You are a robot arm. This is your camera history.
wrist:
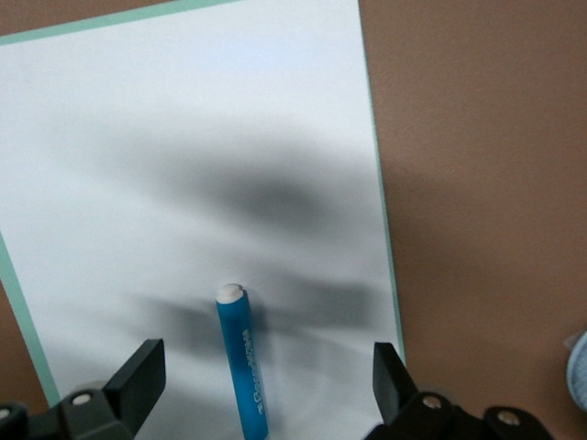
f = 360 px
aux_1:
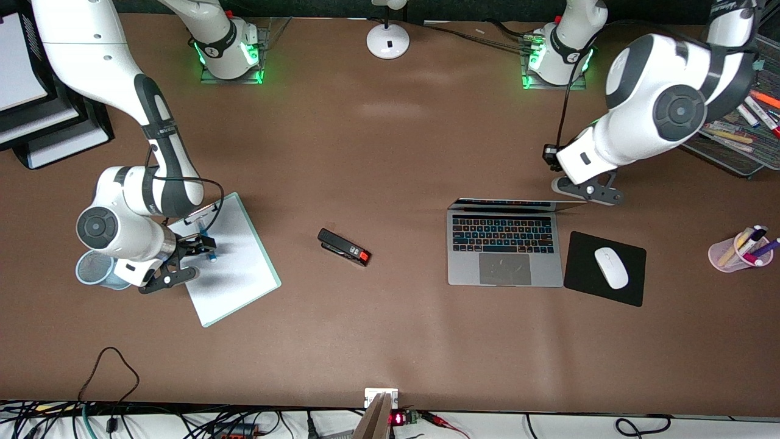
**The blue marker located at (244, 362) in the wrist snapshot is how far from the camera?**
19.8 cm

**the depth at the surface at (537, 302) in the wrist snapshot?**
20.6 cm

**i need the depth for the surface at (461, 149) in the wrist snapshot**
18.8 cm

